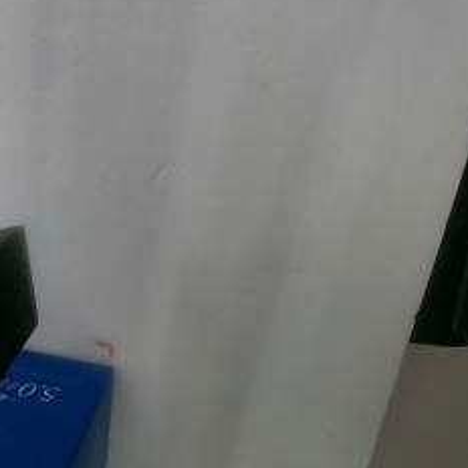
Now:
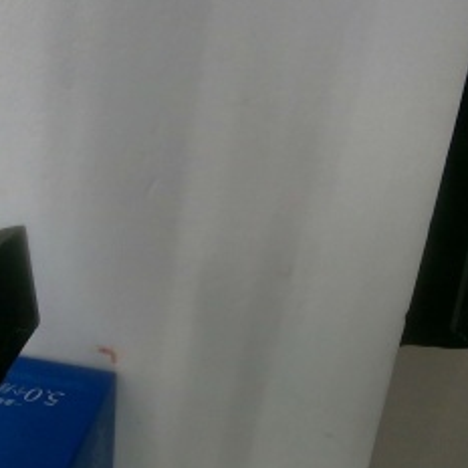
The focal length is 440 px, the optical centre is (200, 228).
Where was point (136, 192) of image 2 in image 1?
[143, 179]
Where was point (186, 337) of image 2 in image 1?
[189, 332]
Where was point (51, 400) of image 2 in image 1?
[46, 396]
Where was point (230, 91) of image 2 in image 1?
[249, 75]
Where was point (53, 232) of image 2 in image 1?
[52, 219]
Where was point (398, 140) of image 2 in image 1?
[420, 134]
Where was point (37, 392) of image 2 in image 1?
[31, 387]
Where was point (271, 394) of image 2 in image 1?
[274, 392]
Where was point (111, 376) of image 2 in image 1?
[109, 370]
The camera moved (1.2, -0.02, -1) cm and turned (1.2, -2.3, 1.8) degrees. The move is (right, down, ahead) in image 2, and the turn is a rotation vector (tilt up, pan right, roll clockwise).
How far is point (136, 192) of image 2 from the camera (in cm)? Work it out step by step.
In image 1: (143, 179)
Lens distortion: small
Corrected for the turn = (143, 179) rotated by (-1.2, 2.3, -1.8) degrees = (160, 190)
Shift in x = 160 - 136 = 24 px
Pixels from centre = 160 - 200 = -40 px
Depth = (focal length * move right - pixels from centre * move ahead) / shift = (440 * 1.2 - (-40) * (-1)) / 24 = (528 - 40) / 24 = 488 / 24 = 20.3 cm
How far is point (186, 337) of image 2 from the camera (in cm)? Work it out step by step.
In image 1: (189, 332)
Lens distortion: small
Corrected for the turn = (189, 332) rotated by (-1.2, 2.3, -1.8) degrees = (210, 342)
Shift in x = 210 - 186 = 24 px
Pixels from centre = 210 - 200 = 10 px
Depth = (focal length * move right - pixels from centre * move ahead) / shift = (440 * 1.2 - 10 * (-1)) / 24 = (528 - (-10)) / 24 = 538 / 24 = 22.4 cm
